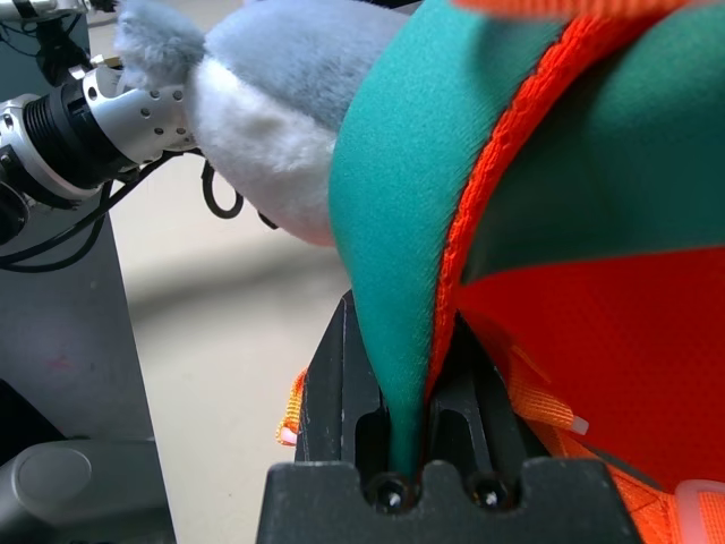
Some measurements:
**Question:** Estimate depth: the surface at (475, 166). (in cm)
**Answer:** It's about 6.9 cm away.

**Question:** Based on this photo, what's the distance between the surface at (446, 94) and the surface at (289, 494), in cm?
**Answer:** About 6.4 cm, straight-line.

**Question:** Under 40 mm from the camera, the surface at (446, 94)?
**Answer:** No

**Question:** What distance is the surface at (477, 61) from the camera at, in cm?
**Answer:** I'd estimate 7.0 cm.

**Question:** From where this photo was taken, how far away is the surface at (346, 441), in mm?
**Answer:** Depth: 71 mm.

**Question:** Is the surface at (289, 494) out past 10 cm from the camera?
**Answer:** No

